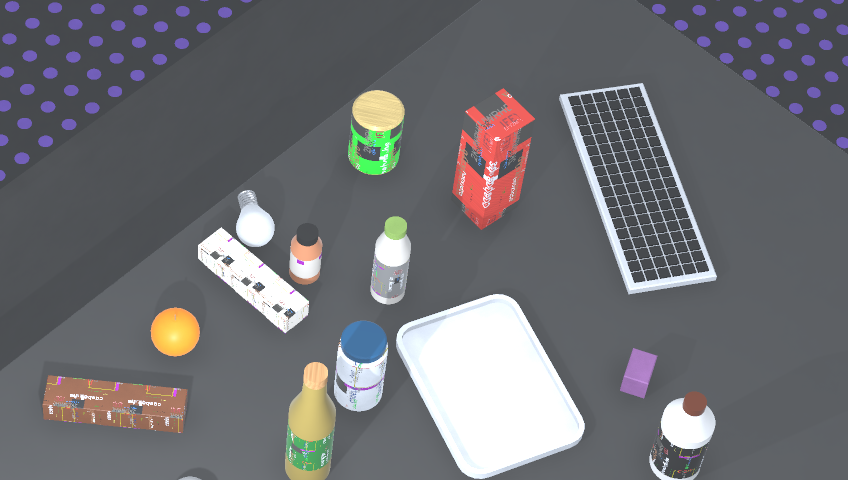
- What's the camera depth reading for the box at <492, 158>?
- 3.22 metres
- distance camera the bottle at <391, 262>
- 3.18 metres
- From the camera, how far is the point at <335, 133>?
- 3.43 metres
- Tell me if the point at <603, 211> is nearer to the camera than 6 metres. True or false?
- true
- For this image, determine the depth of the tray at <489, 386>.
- 3.20 metres
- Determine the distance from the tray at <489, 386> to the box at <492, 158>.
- 0.31 metres
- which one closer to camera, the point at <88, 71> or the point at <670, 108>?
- the point at <670, 108>
